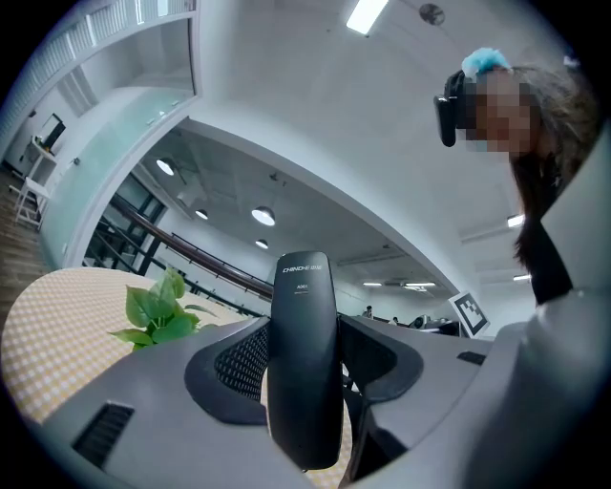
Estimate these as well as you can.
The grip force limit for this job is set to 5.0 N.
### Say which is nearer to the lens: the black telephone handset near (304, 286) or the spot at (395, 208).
The black telephone handset near (304, 286).

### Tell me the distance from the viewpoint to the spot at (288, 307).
About 0.10 meters.

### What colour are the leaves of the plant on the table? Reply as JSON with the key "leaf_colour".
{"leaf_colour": "green"}

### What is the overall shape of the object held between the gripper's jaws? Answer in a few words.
long with rounded corners

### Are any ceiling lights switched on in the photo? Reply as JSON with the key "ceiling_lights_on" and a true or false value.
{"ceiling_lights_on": true}

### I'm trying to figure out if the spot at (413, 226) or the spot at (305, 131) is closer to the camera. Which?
The spot at (305, 131).

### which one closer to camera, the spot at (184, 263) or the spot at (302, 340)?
The spot at (302, 340).

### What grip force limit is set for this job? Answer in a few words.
5.0 N

